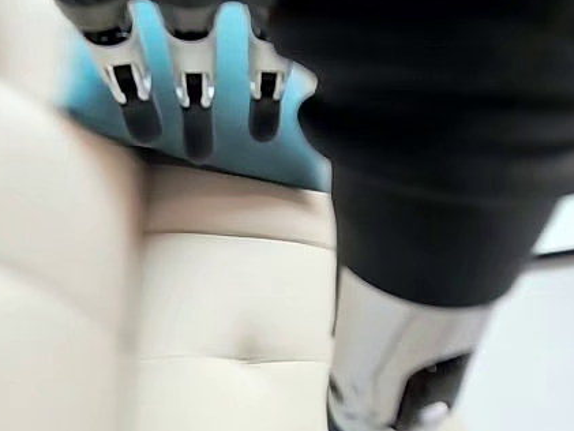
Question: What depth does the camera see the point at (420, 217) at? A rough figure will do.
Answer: approx. 7 cm

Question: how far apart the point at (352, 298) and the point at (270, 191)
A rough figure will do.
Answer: approx. 70 cm

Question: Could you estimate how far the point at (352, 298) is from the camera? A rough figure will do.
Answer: approx. 9 cm

